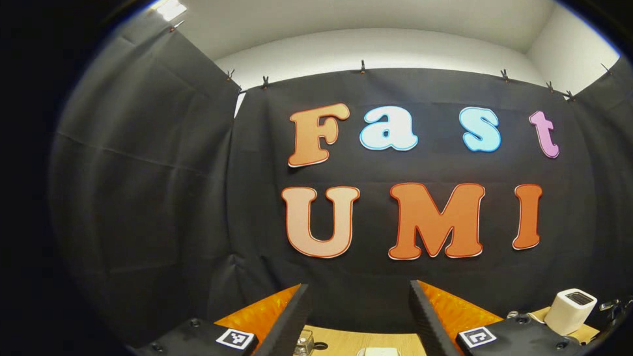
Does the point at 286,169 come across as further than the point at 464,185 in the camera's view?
Yes

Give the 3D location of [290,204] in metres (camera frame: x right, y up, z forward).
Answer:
(-0.101, -0.112, 0.795)

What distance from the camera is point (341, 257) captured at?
0.691 m

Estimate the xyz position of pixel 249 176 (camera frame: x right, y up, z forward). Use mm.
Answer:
(-302, 13, 897)

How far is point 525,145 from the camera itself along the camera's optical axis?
50.2 cm

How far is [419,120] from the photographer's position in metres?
0.685

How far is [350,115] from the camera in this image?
784 mm

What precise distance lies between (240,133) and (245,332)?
3.329 feet

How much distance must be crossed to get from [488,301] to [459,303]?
2.594 feet

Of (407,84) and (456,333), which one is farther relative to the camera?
(407,84)

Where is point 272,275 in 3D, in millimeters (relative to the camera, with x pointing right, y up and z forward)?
(-205, -462, 787)

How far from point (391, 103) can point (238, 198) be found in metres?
0.797

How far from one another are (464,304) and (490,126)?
829mm

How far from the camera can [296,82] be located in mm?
934

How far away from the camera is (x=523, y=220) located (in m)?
0.456

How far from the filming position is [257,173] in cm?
89.2

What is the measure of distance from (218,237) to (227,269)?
0.555 feet

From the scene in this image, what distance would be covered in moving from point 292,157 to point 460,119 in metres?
0.687

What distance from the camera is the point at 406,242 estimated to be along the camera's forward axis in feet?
2.016

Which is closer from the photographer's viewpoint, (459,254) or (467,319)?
(467,319)

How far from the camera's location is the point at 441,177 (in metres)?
0.614

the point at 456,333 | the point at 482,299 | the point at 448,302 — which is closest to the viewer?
the point at 456,333

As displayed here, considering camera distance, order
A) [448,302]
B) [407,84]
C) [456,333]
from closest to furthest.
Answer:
[456,333] → [448,302] → [407,84]
